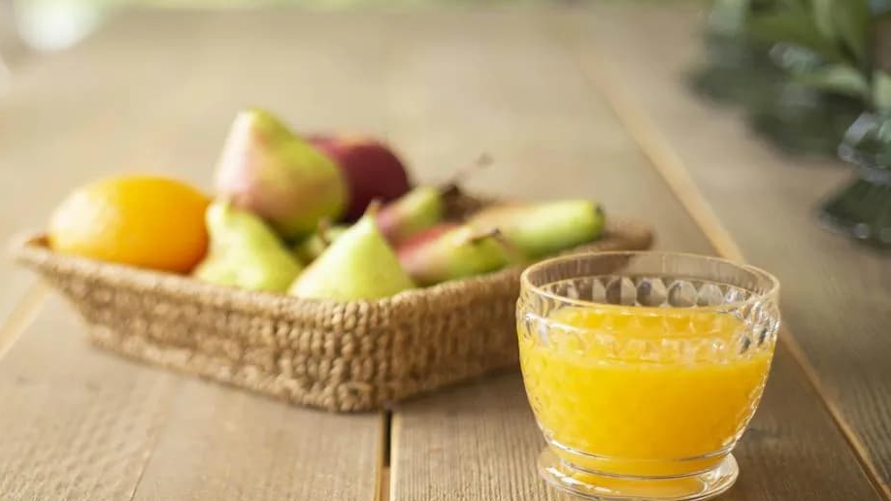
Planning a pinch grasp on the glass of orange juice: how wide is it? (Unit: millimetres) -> 102
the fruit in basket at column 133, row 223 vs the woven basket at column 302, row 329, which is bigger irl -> woven basket
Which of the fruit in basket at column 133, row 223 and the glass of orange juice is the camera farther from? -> fruit in basket
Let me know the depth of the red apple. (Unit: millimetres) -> 1054
